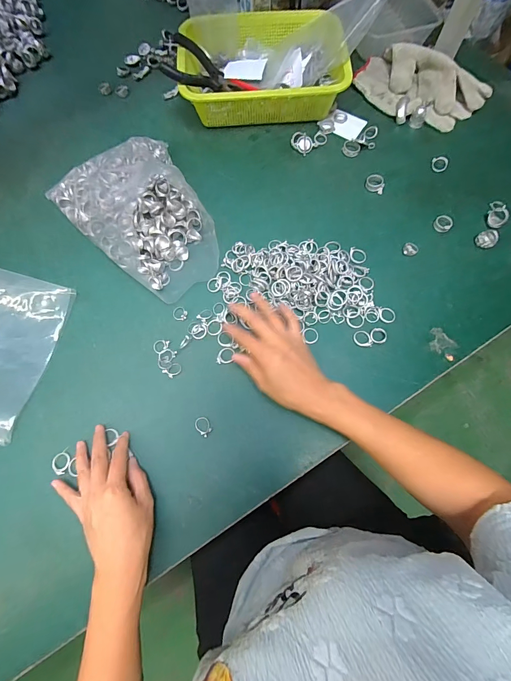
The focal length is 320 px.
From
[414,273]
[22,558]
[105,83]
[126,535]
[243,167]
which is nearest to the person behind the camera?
[126,535]

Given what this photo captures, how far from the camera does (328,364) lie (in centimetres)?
41.9

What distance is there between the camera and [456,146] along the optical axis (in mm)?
545

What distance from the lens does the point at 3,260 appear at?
0.48 meters

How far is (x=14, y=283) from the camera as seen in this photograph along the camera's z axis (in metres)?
0.43

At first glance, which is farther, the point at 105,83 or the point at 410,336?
the point at 105,83

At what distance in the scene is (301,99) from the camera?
52.5 centimetres

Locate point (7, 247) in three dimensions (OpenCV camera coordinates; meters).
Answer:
(-0.378, -0.143, 0.494)

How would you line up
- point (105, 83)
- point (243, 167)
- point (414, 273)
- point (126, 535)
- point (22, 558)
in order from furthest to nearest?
point (105, 83) > point (243, 167) > point (414, 273) > point (22, 558) > point (126, 535)

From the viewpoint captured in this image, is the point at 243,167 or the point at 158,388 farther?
the point at 243,167

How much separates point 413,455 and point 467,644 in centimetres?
17.2

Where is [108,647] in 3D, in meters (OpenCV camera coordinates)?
(-0.133, 0.278, 0.293)

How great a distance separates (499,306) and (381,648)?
43.3 cm

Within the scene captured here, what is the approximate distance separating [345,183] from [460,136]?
227mm

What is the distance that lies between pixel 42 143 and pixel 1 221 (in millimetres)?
160

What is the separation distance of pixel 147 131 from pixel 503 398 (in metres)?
1.30

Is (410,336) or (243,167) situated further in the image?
(243,167)

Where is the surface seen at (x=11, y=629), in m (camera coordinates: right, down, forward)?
(-0.258, 0.305, 0.342)

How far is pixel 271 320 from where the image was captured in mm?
385

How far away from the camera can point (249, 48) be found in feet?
1.90

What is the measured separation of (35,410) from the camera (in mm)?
410

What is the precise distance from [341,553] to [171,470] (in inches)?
8.38

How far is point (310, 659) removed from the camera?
0.19 metres
